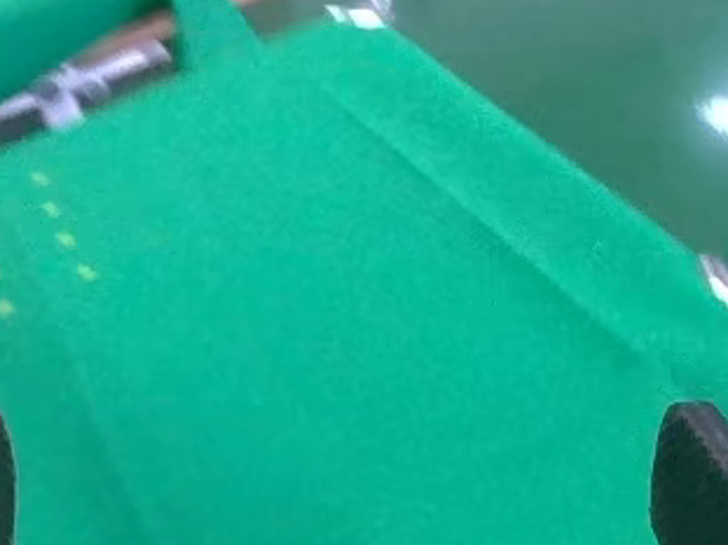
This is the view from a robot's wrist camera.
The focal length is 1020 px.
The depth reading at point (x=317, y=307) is 30 inches.
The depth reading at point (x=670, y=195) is 67 inches.
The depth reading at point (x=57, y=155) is 40 inches.
